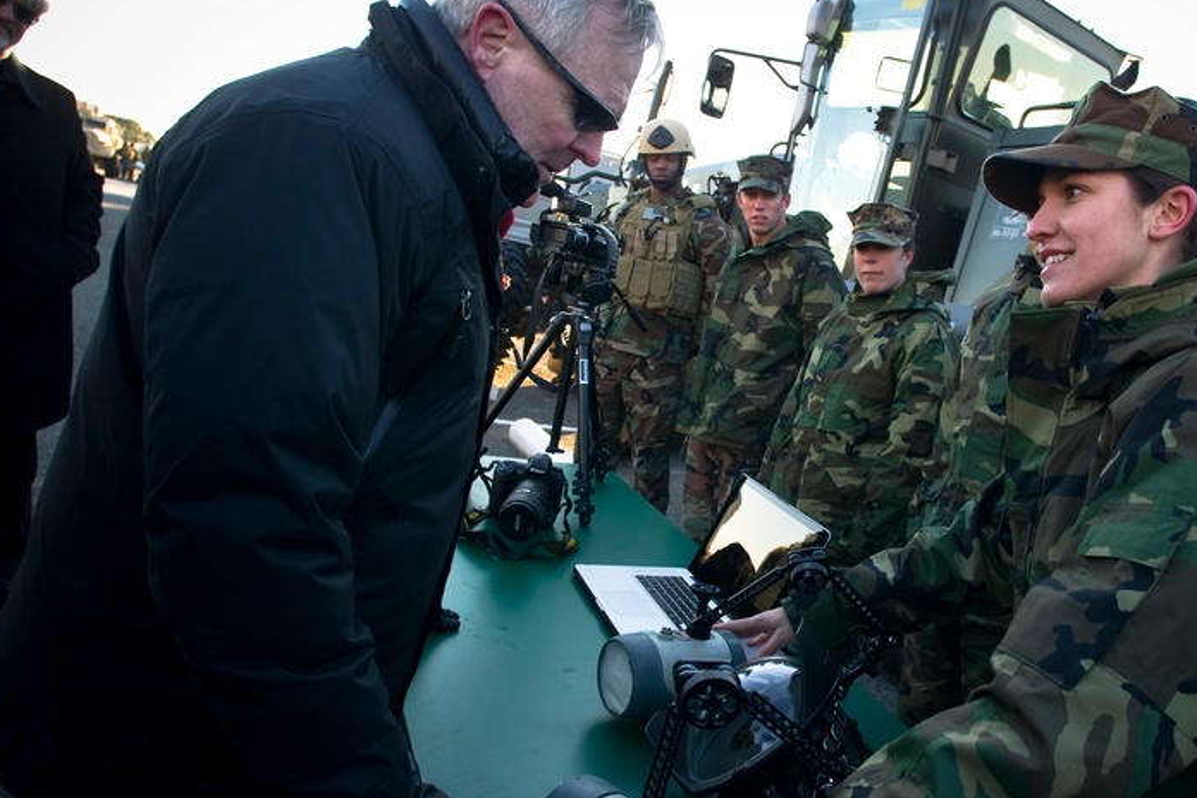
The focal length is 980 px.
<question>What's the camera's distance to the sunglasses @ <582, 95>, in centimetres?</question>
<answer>99.0 centimetres.</answer>
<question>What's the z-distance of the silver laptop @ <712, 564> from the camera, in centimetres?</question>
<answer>172.8 centimetres.</answer>
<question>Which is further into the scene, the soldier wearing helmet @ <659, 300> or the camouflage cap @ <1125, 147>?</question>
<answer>The soldier wearing helmet.</answer>
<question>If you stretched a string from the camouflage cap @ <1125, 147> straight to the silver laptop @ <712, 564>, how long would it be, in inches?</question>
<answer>37.6 inches.</answer>
